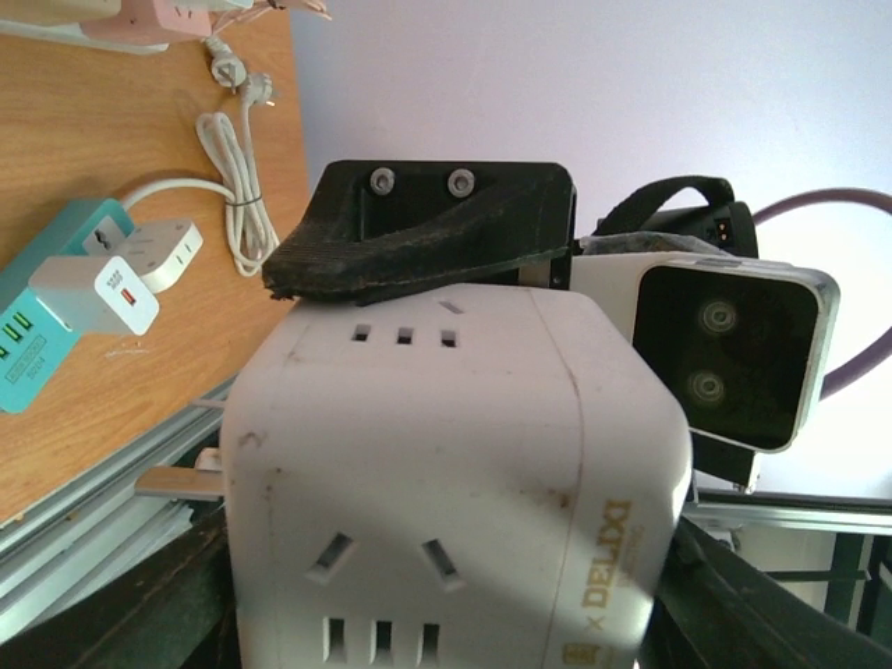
**Question:** If we want the power strip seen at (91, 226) and the white cube plug adapter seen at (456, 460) less likely to touch, which way should the power strip be nudged sideways in the picture, right or left? Return JSON.
**Answer:** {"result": "left"}

**Question:** When the power strip is pulled away from the white cube plug adapter, which side of the power strip goes last, right or left? Return JSON.
**Answer:** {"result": "right"}

**Question:** If the power strip were put where the white cube plug adapter is and the white cube plug adapter where the power strip is, would the white cube plug adapter be moving toward the camera? Return JSON.
**Answer:** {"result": "no"}

